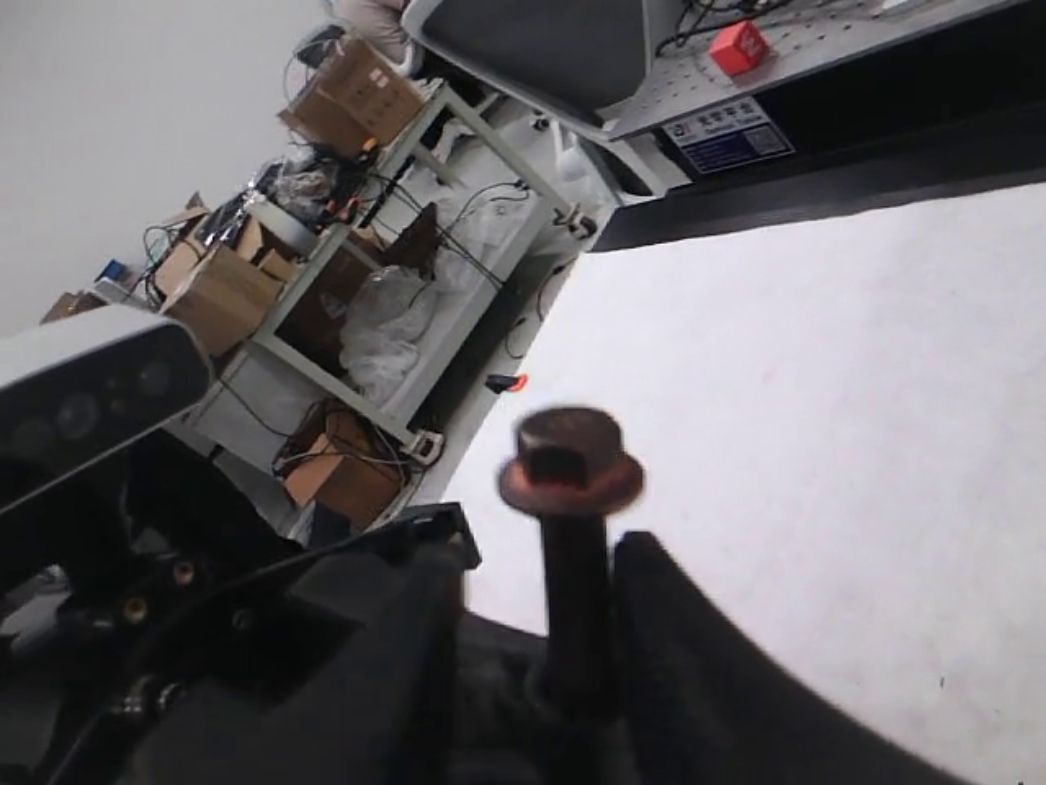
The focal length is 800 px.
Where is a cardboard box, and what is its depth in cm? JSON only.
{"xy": [226, 295], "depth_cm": 186.0}
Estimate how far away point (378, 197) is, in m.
2.185
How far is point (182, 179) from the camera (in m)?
3.390
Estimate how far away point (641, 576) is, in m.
0.101
